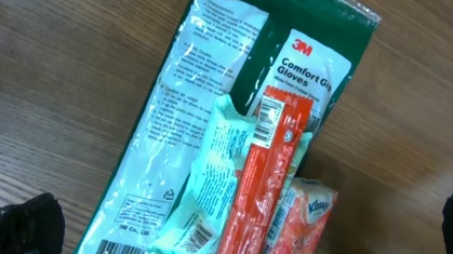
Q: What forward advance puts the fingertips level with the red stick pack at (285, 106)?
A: Close to 0.131 meters.
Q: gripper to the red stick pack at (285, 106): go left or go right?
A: Right, judging by the image.
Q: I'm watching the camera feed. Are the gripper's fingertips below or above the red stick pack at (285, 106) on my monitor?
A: The gripper's fingertips appear below the red stick pack at (285, 106) in the photo.
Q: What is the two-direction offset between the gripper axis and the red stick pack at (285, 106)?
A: It's 0.017 meters right and 0.039 meters down in the gripper's frame.
